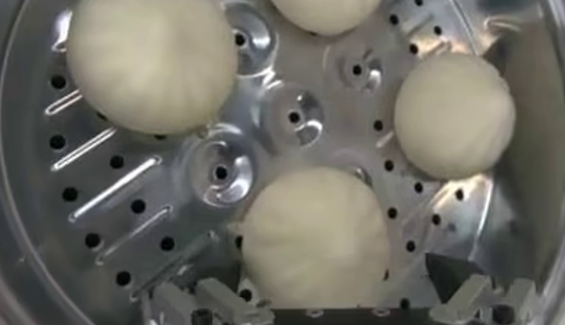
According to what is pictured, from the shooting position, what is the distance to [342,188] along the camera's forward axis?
0.24 metres

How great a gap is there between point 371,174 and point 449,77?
69mm

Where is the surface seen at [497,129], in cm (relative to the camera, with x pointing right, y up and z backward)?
(11.7, 1.8, -24.2)

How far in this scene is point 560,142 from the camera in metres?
0.23

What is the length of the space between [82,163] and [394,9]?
0.20 meters

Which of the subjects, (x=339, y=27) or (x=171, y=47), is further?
(x=339, y=27)

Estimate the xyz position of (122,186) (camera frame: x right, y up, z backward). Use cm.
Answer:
(-7.5, -1.1, -22.3)

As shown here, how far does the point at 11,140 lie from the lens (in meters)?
0.20

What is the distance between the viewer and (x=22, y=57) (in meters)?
0.21

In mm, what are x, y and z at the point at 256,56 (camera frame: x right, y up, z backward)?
(-14, 57, -250)

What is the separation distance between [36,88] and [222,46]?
0.09 meters

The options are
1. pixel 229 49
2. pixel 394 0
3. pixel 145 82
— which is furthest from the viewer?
pixel 394 0

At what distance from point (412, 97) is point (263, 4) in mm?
98

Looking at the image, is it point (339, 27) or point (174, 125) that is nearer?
point (174, 125)

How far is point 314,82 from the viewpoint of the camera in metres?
0.26

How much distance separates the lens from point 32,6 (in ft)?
0.69

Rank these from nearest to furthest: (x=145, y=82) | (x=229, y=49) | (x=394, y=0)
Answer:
(x=145, y=82), (x=229, y=49), (x=394, y=0)

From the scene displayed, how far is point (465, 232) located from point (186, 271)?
0.17 metres

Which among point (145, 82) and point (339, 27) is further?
point (339, 27)

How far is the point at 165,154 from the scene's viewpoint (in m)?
0.23

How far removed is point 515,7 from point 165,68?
20.0 centimetres

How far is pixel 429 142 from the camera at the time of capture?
0.25m

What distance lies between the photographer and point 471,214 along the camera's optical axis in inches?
10.83
